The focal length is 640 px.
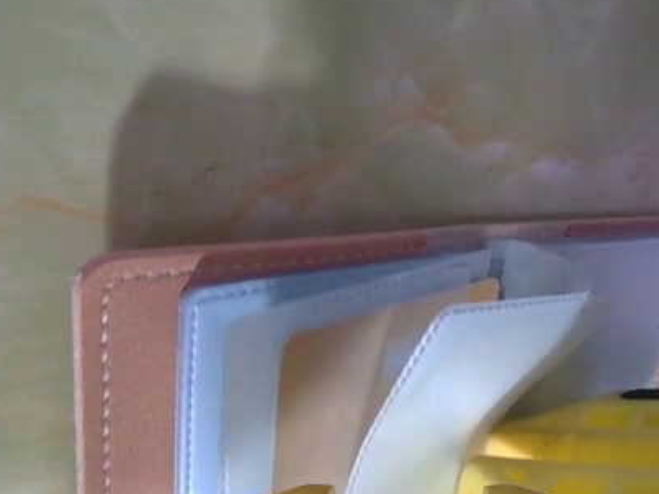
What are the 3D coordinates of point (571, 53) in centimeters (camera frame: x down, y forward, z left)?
(-4.0, 12.9, -5.0)

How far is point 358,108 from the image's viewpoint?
10.8 cm

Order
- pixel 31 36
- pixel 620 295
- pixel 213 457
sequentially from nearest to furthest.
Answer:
pixel 31 36
pixel 213 457
pixel 620 295

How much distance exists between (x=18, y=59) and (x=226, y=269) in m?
0.04

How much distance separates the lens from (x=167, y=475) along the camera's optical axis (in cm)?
10.9

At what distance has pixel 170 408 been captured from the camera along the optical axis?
105 millimetres

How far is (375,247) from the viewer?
4.54 inches

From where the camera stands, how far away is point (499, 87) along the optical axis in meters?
0.12

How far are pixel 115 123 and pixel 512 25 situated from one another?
0.241 ft

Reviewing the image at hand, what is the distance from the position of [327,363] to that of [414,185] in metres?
0.04

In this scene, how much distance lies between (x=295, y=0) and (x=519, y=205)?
0.212 feet

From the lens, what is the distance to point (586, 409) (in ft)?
0.48

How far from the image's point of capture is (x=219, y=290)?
9.9 centimetres

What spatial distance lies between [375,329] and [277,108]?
0.140ft

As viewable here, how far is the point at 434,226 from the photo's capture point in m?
0.12

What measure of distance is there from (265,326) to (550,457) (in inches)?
2.97

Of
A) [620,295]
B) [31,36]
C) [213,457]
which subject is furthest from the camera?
[620,295]

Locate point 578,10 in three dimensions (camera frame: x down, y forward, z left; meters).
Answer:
(-0.048, 0.126, -0.050)

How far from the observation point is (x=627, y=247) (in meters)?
0.15

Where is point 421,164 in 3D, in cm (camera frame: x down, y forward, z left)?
(-1.5, 11.8, -1.7)

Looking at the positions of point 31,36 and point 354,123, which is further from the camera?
point 354,123

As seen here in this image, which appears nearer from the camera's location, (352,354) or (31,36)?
(31,36)
